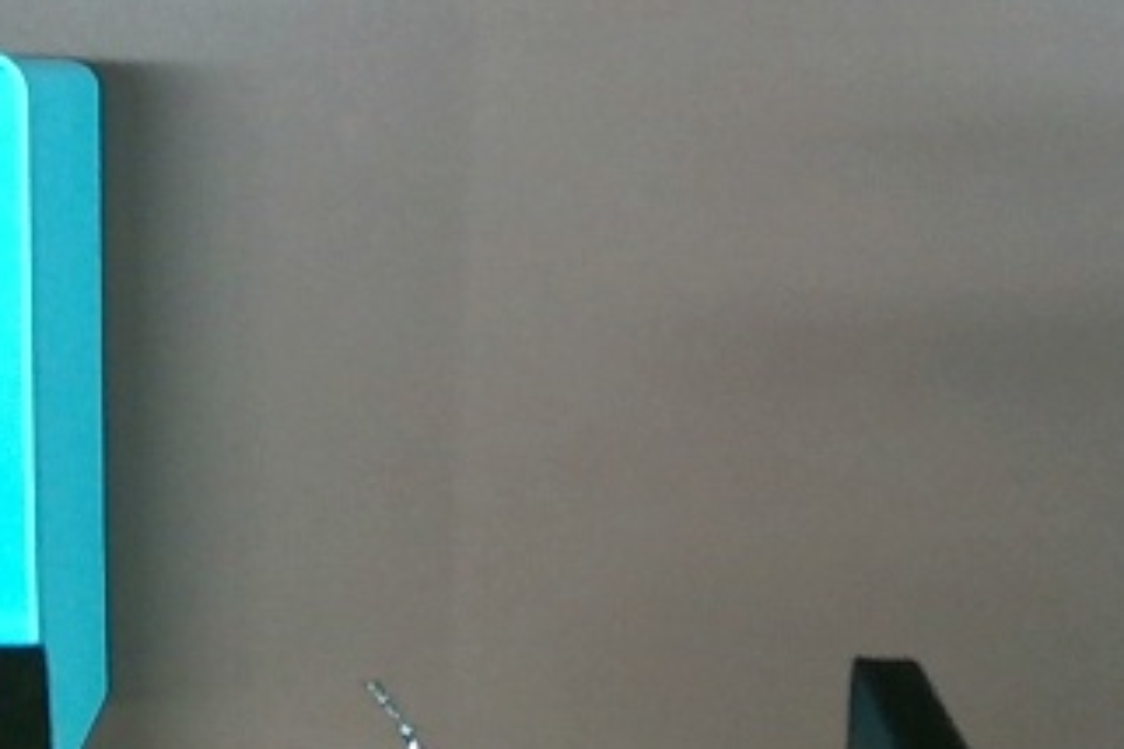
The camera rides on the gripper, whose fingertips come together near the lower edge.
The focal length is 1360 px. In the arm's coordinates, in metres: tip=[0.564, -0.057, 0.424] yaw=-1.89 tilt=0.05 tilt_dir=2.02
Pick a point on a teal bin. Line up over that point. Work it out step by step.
Teal bin: at (75, 418)
Going straight down, the gripper lands at: (549, 242)
Offset right in the picture ≈ -0.199 m
Offset up in the picture ≈ -0.066 m
Picture right, in the arm's axes = (cos(yaw), sin(yaw)) = (cos(-1.89), sin(-1.89)) = (-0.314, -0.949)
Picture up, in the arm's axes = (-sin(yaw), cos(yaw)) = (0.949, -0.314)
Move = offset right × picture right + offset up × picture up = -0.199 × (-0.314, -0.949) + (-0.066) × (0.949, -0.314) = (0.000, 0.210) m
Target = tip + move = (0.564, -0.057) + (0.000, 0.210) = (0.564, 0.153) m
Length of the move = √(0.000² + 0.210²) = 0.210 m
Lined up to begin with (within 0.02 m)? 0.210 ≥ 0.02, so no
